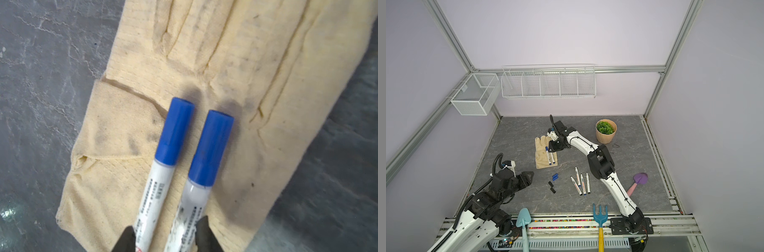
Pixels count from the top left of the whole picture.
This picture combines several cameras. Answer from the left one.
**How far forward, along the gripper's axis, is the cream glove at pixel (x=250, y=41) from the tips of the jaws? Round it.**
4 centimetres.

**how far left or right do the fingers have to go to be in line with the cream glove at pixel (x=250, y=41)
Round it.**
4 centimetres right.

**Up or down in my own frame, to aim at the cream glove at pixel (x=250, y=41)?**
Up.

